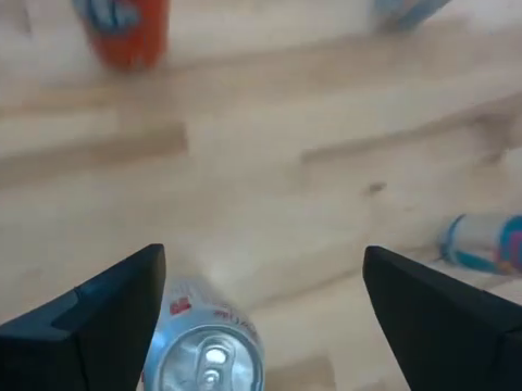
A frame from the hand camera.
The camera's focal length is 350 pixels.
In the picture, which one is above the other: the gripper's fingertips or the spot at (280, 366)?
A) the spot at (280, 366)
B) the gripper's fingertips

B

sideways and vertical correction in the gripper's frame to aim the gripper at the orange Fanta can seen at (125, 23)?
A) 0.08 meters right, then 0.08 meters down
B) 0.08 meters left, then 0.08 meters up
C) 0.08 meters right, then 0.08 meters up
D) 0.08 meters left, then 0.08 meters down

B

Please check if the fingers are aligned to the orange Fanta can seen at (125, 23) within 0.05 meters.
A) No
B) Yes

A

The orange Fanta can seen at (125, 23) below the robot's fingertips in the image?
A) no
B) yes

A

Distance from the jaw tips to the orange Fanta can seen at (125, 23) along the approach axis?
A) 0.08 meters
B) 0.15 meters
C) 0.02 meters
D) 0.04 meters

B

